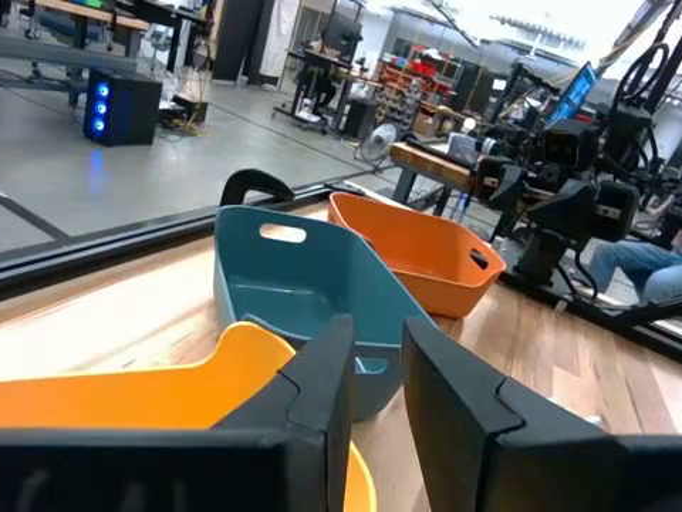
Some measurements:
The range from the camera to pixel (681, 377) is 0.63m.
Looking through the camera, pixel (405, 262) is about 0.65m away.
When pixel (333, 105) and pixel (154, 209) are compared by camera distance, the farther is pixel (333, 105).
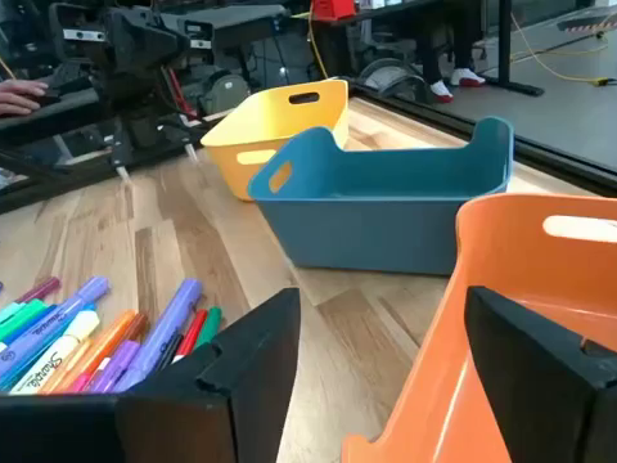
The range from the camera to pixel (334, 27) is 2.54m.
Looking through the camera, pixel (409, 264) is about 0.32m away.
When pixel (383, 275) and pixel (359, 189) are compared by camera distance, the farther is pixel (359, 189).
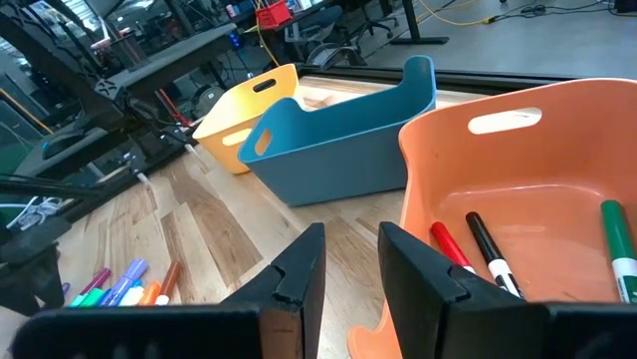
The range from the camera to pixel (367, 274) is 0.26m.
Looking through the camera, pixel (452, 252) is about 0.23m away.
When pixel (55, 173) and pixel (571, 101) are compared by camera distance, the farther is pixel (55, 173).
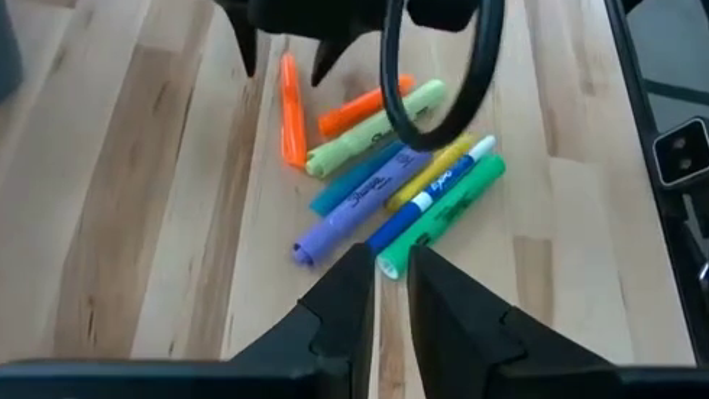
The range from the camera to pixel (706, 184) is 0.34m.
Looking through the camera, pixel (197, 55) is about 0.32m away.
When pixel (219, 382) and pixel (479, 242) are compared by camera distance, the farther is pixel (479, 242).
